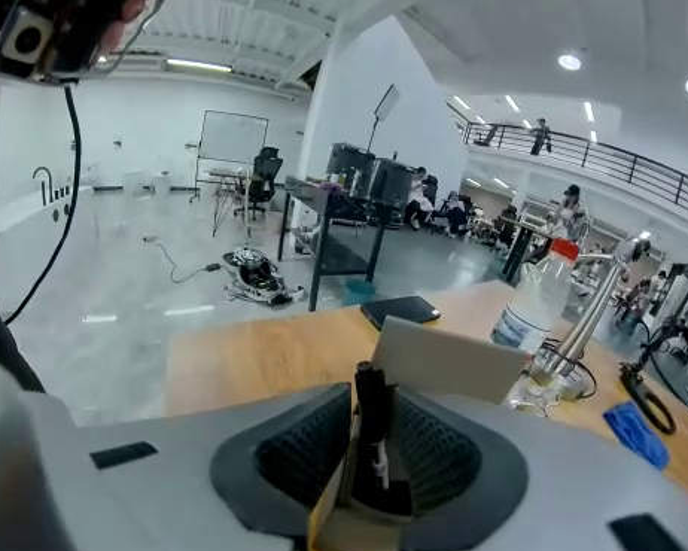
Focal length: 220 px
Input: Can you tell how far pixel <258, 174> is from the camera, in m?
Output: 3.43m
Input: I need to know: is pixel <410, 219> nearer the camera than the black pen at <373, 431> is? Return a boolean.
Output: false
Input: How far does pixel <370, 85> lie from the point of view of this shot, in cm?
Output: 250cm
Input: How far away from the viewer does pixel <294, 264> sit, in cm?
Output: 245cm
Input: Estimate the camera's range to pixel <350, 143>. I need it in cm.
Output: 282cm
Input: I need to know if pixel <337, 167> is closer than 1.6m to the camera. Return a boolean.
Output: false
